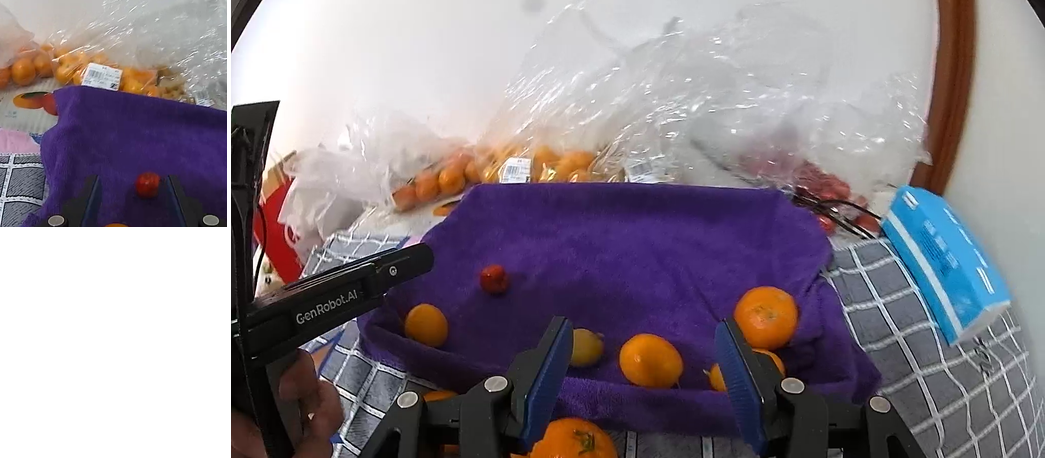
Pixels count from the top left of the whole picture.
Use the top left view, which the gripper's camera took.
Looking at the small red fruit at [147, 183], how wide is it? I need it in m. Roughly is fine. -> approx. 0.02 meters
Which is closest to the camera between the small red fruit at [147, 183] and the purple towel at [170, 136]? -> the small red fruit
Not the pixel distance, the real one: how far is the small red fruit at [147, 183] from the purple towel at [170, 136]? I need it in m. Roughly is fine. -> approx. 0.10 meters
